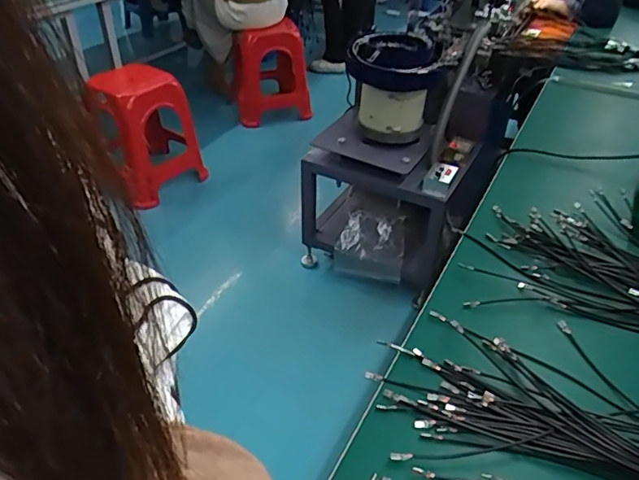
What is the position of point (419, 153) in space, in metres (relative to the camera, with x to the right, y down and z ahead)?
(0.304, -0.262, 1.595)

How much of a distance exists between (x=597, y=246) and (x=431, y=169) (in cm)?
72.3

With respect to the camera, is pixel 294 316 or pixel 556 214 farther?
pixel 294 316

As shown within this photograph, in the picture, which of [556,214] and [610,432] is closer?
[610,432]

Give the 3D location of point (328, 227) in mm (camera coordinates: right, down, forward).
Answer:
(33, -45, 1871)

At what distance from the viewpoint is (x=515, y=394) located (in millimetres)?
643

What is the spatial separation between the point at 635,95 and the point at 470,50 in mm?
472

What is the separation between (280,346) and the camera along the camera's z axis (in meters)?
2.144

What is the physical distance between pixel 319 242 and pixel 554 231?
103.1 cm

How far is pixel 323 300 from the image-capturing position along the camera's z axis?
202.8cm

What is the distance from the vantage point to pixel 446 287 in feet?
2.613

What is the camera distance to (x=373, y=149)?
1.635 m

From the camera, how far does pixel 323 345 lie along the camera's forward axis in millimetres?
2009

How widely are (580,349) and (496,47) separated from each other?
3.945ft

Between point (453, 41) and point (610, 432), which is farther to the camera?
point (453, 41)

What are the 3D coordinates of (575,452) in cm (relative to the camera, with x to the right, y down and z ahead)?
(28.5, 23.7, 58.7)

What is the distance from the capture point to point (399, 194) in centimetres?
158.0

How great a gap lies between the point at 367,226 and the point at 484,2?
824mm

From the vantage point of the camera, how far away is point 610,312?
77.2 centimetres

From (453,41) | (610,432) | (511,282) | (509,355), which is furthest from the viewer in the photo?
(453,41)

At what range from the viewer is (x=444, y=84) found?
1.637 meters

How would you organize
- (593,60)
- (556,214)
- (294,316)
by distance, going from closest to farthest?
(556,214) → (593,60) → (294,316)

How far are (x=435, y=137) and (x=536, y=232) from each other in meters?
0.840
